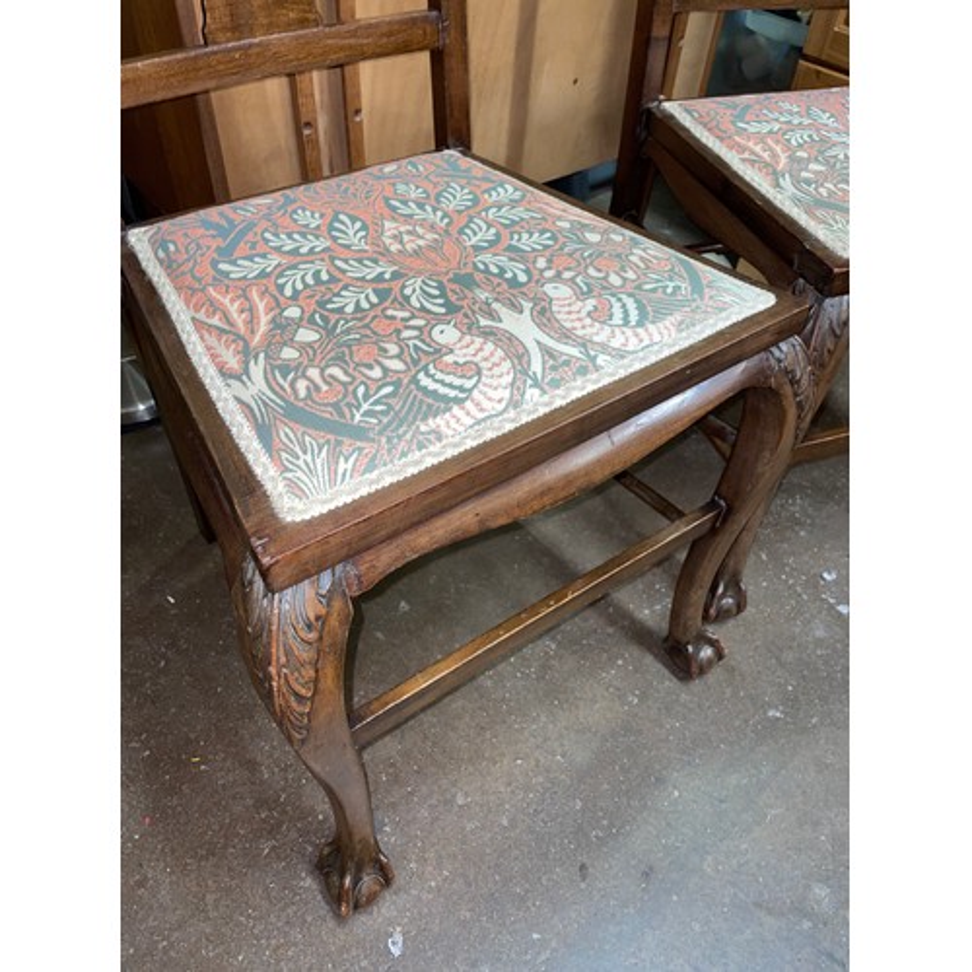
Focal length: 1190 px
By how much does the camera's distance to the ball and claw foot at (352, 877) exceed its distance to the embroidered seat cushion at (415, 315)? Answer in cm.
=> How much farther the ball and claw foot at (352, 877) is than the embroidered seat cushion at (415, 315) from the camera: 15.9 cm.
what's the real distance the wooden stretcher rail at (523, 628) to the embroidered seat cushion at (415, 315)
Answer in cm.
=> The direct distance between the wooden stretcher rail at (523, 628) and the embroidered seat cushion at (415, 315) works out to 28.0 cm.
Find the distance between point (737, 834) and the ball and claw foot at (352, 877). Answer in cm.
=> The distance separating point (737, 834) and the ball and claw foot at (352, 877) is roughly 36.2 cm.
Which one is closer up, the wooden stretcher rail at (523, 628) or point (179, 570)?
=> Between the wooden stretcher rail at (523, 628) and point (179, 570), the lens is nearest to the wooden stretcher rail at (523, 628).
